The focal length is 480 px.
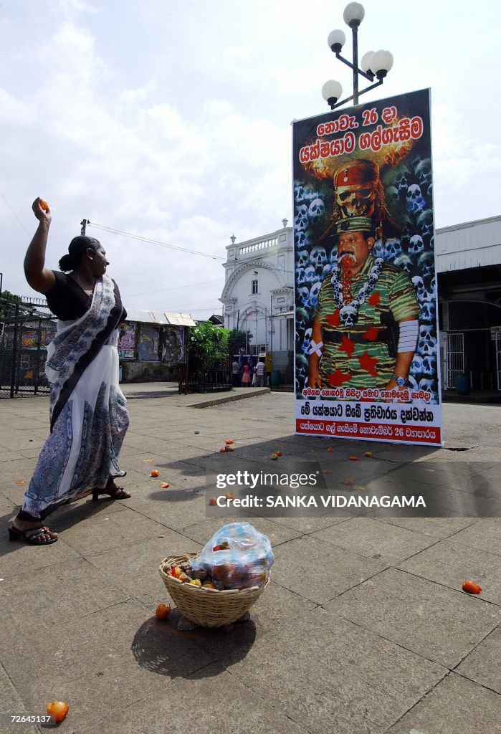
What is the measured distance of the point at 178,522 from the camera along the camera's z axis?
12.1 ft

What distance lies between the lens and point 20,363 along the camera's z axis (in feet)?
51.0

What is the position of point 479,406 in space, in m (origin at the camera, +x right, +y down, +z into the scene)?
(6.89, 1.17, 14.39)

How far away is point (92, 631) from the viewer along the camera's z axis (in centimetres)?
224

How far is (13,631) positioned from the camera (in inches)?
88.3

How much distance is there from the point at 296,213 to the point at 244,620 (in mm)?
6877

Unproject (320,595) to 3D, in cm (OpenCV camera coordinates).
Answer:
(38, 124, 261)

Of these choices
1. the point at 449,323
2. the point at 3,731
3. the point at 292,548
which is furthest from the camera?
the point at 449,323

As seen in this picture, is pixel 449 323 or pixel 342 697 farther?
pixel 449 323

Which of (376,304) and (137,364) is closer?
(376,304)

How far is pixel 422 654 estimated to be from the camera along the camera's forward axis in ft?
6.88

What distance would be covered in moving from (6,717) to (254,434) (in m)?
6.63

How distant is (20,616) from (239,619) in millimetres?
1086

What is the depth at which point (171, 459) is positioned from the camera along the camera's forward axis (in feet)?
19.7

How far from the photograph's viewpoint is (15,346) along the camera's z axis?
1375 cm

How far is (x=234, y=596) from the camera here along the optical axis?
2.11 metres

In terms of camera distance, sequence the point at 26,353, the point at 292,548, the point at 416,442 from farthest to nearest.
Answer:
1. the point at 26,353
2. the point at 416,442
3. the point at 292,548

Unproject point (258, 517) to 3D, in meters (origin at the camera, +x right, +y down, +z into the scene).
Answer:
(0.06, 1.21, 3.87)

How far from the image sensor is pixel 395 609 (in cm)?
247

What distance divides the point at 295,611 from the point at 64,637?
1110mm

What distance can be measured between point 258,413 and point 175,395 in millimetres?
5297

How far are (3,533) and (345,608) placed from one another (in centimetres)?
245

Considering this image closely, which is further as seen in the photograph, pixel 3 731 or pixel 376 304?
pixel 376 304
